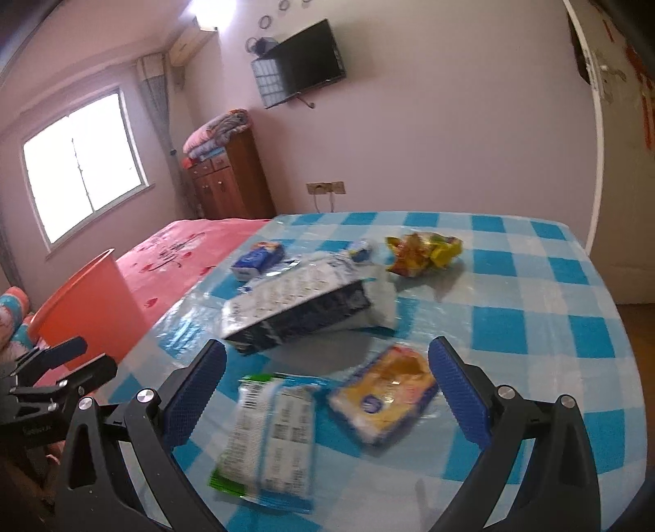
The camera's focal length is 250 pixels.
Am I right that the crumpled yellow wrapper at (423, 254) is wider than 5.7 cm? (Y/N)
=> N
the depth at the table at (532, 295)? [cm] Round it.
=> 21 cm
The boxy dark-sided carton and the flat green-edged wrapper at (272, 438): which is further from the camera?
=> The boxy dark-sided carton
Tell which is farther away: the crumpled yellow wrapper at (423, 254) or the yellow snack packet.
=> The crumpled yellow wrapper
